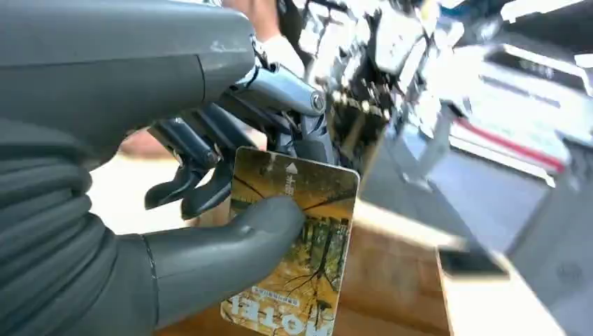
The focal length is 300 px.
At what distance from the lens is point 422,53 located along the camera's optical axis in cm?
176.4

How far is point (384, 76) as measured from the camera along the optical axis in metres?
1.813

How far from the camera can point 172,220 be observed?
1.235 ft

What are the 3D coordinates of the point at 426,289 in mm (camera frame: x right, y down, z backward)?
(97, 92, -229)

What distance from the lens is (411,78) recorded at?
182.1 cm

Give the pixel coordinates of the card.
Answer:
(296,253)

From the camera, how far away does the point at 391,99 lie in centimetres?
186.7

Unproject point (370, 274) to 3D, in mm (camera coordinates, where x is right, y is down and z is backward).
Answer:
(53, 81, -230)

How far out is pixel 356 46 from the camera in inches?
69.38

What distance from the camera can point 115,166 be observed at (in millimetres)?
447

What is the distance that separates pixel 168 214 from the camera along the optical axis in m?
0.383
